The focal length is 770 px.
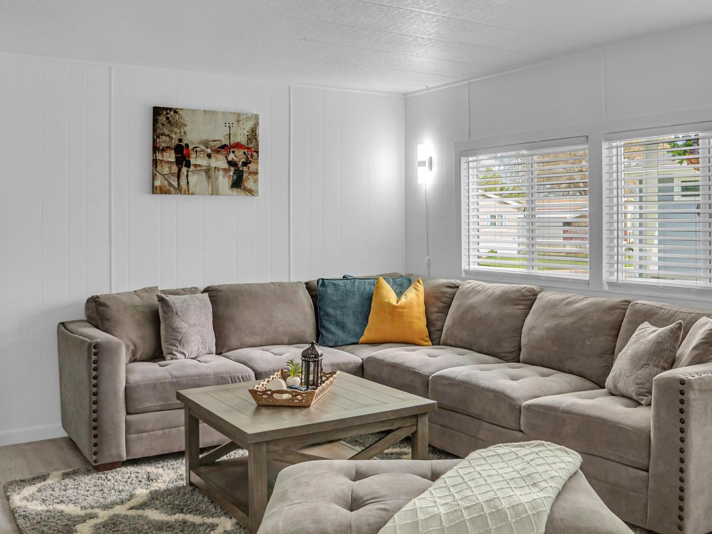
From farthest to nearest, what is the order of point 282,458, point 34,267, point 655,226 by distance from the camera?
point 34,267 → point 655,226 → point 282,458

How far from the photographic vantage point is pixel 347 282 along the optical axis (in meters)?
5.40

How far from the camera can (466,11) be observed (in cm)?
368

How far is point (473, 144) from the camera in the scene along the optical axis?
17.7ft

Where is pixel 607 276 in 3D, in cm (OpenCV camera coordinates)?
(147, 6, 441)

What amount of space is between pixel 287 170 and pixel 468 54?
170 centimetres

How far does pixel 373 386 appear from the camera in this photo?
3827mm

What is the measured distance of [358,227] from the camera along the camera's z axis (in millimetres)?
6015

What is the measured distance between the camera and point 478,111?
5360 mm

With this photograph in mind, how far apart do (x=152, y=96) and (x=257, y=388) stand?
2528 mm

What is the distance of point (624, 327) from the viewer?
3856 mm

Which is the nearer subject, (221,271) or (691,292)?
(691,292)

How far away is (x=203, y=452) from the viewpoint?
4.47 m

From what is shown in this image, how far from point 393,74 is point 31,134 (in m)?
2.29

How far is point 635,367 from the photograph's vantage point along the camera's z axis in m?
3.45

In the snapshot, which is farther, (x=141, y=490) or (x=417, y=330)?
(x=417, y=330)

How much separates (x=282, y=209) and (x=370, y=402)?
2.52 m

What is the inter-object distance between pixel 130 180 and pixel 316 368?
7.42 ft

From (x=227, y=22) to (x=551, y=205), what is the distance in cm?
223

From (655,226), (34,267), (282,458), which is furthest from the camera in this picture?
(34,267)

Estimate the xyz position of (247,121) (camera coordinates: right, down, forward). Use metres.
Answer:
(-0.75, -1.01, 5.48)

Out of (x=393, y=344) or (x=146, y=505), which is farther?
(x=393, y=344)

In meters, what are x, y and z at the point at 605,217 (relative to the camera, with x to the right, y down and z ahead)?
(1.46, -0.29, 4.40)
